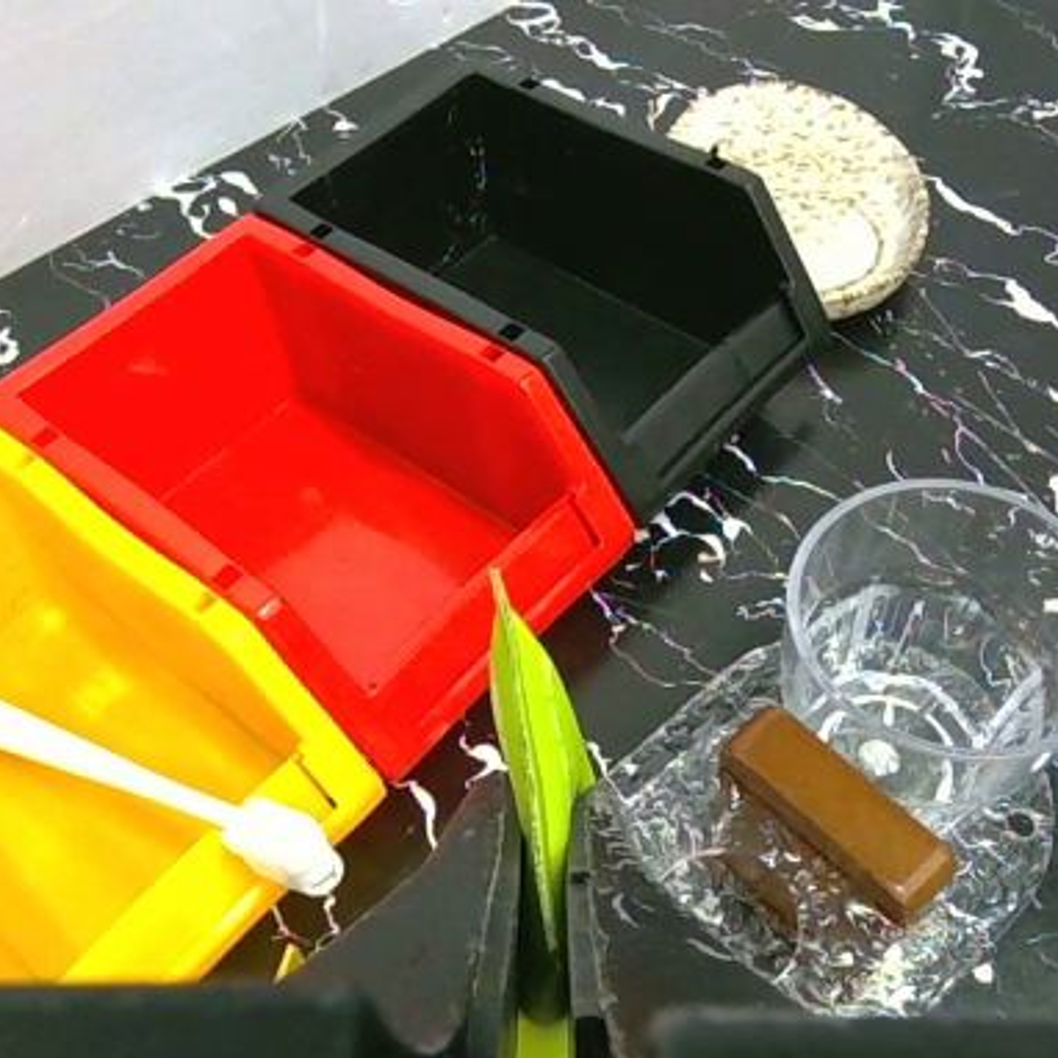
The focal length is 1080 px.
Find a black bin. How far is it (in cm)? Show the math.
Location: (569, 234)
Opposite edges: (398, 105), (762, 399)
Size in the image = √((762 − 398)² + (399 − 105)²) = 468 px
Physical size ≈ 18.4 cm
Distance = focal length × physical size / size in the image = 1080 × 18.4 / 468 = 42.5 cm
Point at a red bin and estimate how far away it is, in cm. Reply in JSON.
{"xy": [297, 430], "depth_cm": 43.7}
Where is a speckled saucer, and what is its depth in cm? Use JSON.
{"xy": [846, 186], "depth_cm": 48.9}
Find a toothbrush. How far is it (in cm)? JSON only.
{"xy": [281, 843], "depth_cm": 28.7}
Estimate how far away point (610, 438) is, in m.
0.36
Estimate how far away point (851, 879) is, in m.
0.25
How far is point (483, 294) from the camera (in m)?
0.47
